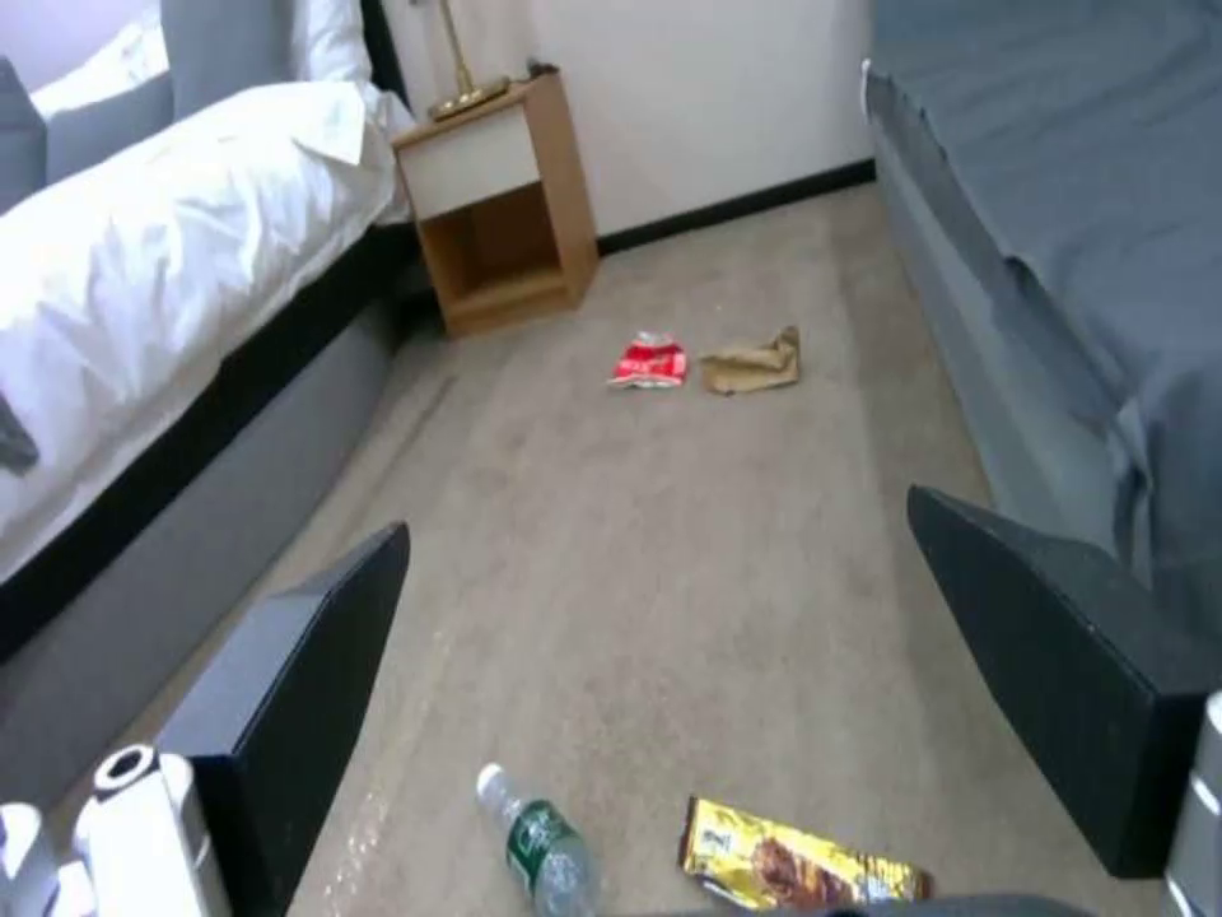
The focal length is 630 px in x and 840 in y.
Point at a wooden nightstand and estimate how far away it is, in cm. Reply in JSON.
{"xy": [494, 180], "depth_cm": 161.4}
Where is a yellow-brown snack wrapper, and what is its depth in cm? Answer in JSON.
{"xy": [761, 864], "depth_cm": 54.2}
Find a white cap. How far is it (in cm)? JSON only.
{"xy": [494, 768], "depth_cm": 67.0}
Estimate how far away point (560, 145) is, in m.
1.733
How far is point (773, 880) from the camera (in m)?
0.531
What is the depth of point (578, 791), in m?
0.665
